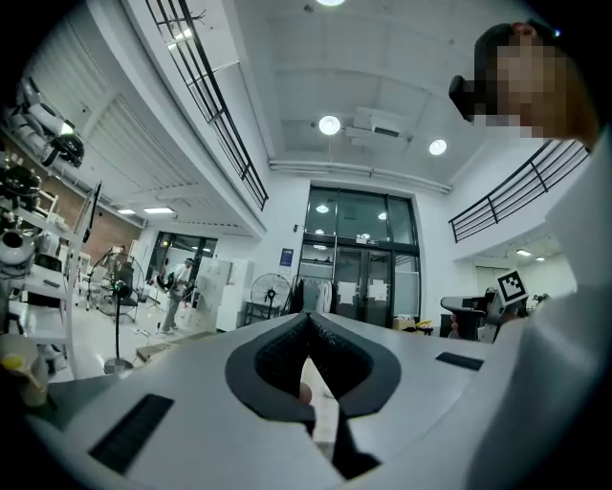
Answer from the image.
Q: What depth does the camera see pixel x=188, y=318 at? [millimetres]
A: 2886 mm.
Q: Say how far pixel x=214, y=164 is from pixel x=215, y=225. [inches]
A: 114.2 in.
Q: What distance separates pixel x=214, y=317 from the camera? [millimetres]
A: 2915 mm.
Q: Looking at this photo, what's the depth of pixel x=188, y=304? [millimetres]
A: 3006 mm.
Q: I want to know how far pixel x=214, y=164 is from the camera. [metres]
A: 1.716 m.
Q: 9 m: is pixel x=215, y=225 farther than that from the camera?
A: No.
